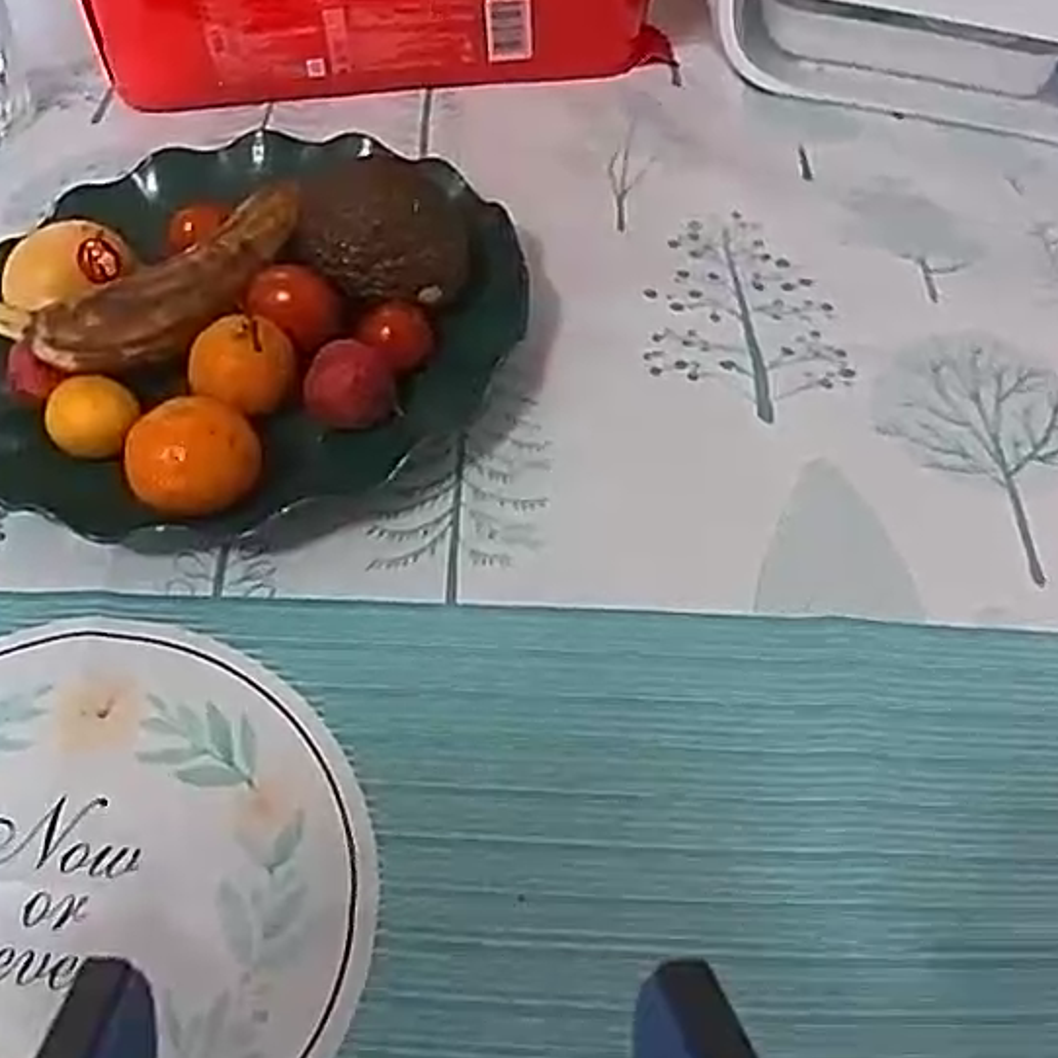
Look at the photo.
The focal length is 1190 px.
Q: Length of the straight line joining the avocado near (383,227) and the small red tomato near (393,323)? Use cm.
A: about 3.7 centimeters
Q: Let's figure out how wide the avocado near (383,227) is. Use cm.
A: about 6.5 centimeters
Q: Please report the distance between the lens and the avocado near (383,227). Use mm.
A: about 427 millimeters
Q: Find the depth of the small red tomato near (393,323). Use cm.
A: about 43.5 centimeters
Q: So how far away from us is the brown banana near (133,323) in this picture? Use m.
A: about 0.423 meters
